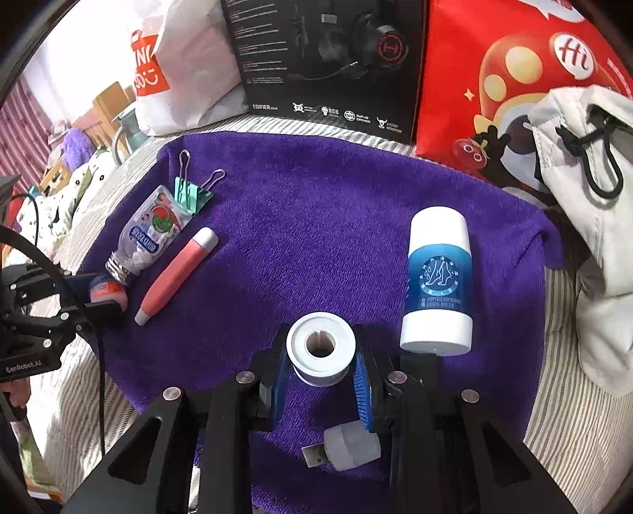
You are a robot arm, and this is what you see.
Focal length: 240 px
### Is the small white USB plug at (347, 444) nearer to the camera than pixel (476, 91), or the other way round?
The small white USB plug at (347, 444)

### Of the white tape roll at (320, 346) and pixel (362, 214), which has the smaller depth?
The white tape roll at (320, 346)

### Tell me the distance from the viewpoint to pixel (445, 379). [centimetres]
Approximately 11 cm

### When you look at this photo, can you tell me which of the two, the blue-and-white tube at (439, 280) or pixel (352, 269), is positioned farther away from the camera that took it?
Pixel (352, 269)

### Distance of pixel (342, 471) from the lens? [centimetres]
Approximately 9 cm

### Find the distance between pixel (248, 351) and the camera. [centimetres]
Approximately 13 cm

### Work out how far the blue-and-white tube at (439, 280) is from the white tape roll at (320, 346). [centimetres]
Approximately 6 cm

